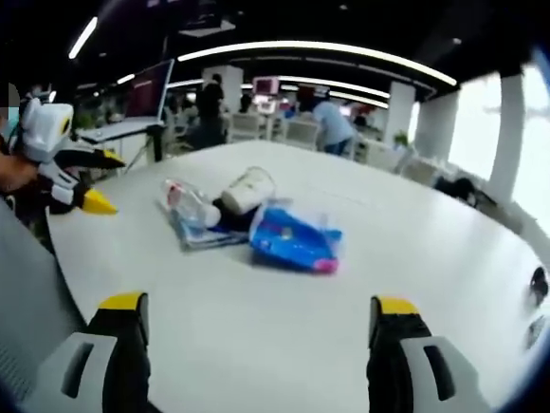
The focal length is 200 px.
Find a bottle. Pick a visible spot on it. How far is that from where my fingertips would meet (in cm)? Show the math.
Where the fingertips would meet: at (273, 290), depth ~ 12.8 cm
Bottle: at (192, 205), depth ~ 31.9 cm
Forward = object depth - fingertip depth = 31.9 - 12.8 = 19.1 cm
Right of the fingertips ~ -11.5 cm
Down from the fingertips ~ -5.9 cm
Total distance = sqrt(forward**2 + right**2 + down**2) = sqrt(19.1**2 + (-11.5)**2 + (-5.9)**2) = 23.1 cm
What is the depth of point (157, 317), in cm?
17.8
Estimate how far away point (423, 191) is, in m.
0.714
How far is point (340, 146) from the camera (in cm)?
252.0
